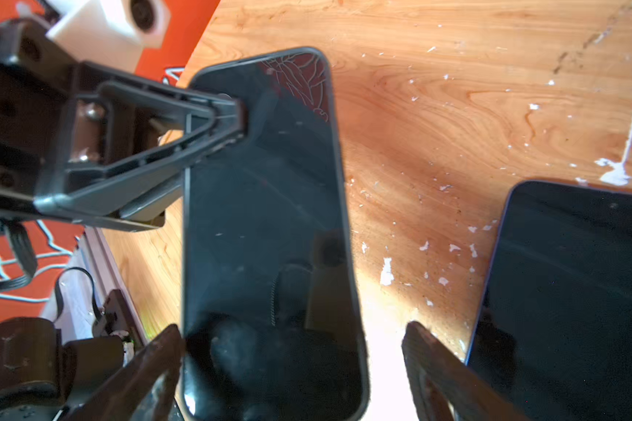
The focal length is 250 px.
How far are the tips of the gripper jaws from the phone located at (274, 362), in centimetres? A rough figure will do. I estimate 1 centimetre.
